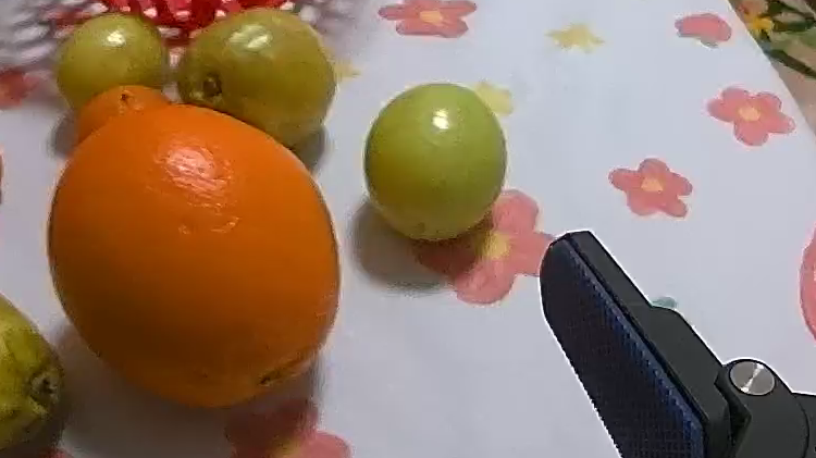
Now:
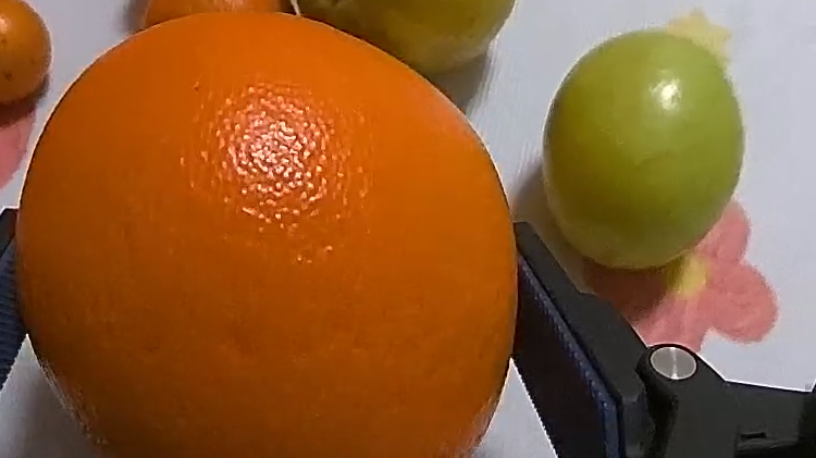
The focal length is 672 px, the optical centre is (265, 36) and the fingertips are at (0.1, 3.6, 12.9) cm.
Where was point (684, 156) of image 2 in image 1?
[460, 157]
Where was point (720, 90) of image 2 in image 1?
[477, 112]
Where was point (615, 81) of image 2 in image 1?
[400, 117]
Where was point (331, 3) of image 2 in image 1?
[207, 100]
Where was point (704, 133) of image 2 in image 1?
[472, 141]
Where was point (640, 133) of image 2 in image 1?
[425, 148]
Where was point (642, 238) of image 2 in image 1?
[439, 215]
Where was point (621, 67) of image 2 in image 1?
[404, 109]
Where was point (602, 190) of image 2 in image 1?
[404, 190]
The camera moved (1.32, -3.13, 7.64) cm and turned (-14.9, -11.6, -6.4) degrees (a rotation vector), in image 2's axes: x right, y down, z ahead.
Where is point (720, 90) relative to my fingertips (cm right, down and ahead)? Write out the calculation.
Same point in image 1: (477, 112)
Lens distortion: significant, but it mostly cancels in the depth
Without the rotation = (477, 112) rotated by (14.9, 11.6, 6.4) degrees = (639, -32)
Shift in y = -32 - 90 = -122 px
Pixels from centre = -32 - 36 = -68 px
Depth = (focal length * move down - pixels from centre * move ahead) / shift = (672 * (-3.13) - (-68) * 7.64) / (-122) = (-2103.36 - (-519.52)) / (-122) = -1583.84 / (-122) = 13.0 cm
Right of the camera ~ 10.6 cm
Down from the camera ~ 1.3 cm
Offset = (right, down, depth) - fingertips = (10.6, 1.3, 13.0) - (0.1, 3.6, 12.9) = (10.5, -2.3, 0.1) cm
If I closed now, would that point be between the fingertips? no
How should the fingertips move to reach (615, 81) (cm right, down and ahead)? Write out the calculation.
Same point in image 1: (400, 117)
Lens distortion: significant, but it mostly cancels in the depth
Without the rotation = (400, 117) rotated by (14.9, 11.6, 6.4) degrees = (549, -36)
Shift in y = -36 - 81 = -117 px
Pixels from centre = -36 - 36 = -72 px
Depth = (focal length * move down - pixels from centre * move ahead) / shift = (672 * (-3.13) - (-72) * 7.64) / (-117) = (-2103.36 - (-550.08)) / (-117) = -1553.28 / (-117) = 13.3 cm
Right of the camera ~ 7.7 cm
Down from the camera ~ 1.0 cm
Offset = (right, down, depth) - fingertips = (7.7, 1.0, 13.3) - (0.1, 3.6, 12.9) = (7.6, -2.6, 0.4) cm
If I closed now, would that point be between the fingertips? no
